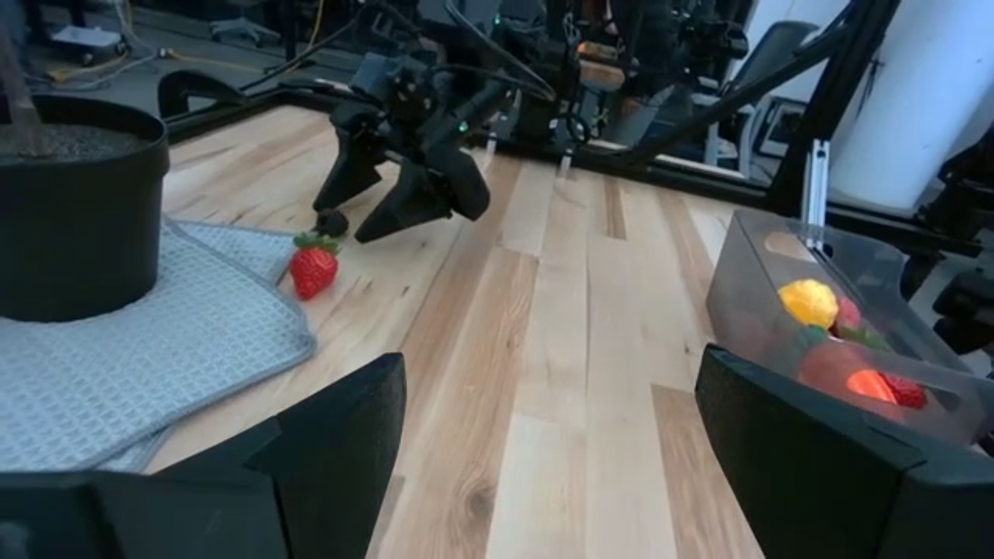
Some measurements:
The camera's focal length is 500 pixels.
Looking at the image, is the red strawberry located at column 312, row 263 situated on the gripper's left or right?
left
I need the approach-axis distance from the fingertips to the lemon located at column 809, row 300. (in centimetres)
26.5 cm
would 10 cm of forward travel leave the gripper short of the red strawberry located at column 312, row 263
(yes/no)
yes
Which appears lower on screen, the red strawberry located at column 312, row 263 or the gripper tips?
the gripper tips
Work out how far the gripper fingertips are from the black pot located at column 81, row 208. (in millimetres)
277 mm
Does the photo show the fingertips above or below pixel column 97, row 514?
above
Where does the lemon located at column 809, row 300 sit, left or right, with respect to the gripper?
right
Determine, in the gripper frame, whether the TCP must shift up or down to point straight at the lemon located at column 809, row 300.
down
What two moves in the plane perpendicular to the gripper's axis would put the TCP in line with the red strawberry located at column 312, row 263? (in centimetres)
left 14.5 cm / down 5.2 cm
